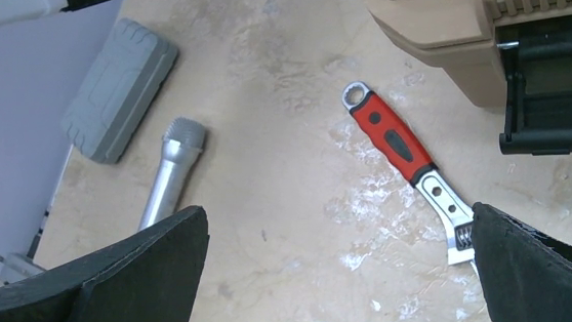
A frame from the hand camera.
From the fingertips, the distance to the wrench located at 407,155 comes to twenty-seven centimetres.
